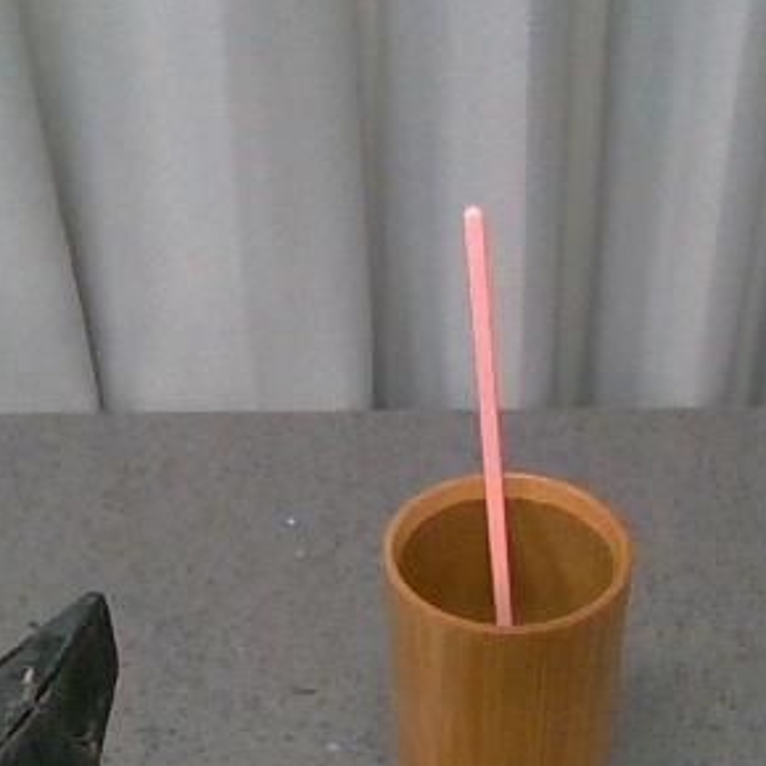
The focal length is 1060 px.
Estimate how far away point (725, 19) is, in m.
0.561
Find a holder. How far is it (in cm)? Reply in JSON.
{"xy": [508, 674], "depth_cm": 32.8}
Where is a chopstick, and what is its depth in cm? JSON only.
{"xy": [487, 402], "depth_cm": 37.7}
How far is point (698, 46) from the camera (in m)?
0.578
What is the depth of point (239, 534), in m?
0.564
